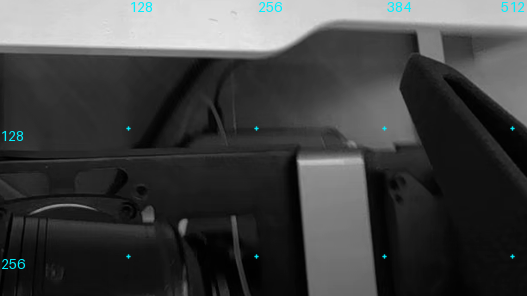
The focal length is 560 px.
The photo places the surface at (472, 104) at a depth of 0.114 m.
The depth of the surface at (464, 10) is 0.457 m.
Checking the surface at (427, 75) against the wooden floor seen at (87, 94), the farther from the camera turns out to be the wooden floor seen at (87, 94).
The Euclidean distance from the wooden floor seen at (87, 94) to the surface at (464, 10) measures 0.609 m.
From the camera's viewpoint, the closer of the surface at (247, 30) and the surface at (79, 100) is the surface at (247, 30).
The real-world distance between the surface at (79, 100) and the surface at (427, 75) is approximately 0.822 m.
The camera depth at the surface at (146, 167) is 0.344 m.
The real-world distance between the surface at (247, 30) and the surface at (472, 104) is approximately 0.285 m.
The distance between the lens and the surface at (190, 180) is 0.355 m.
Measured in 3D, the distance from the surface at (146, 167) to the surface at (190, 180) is 0.030 m.
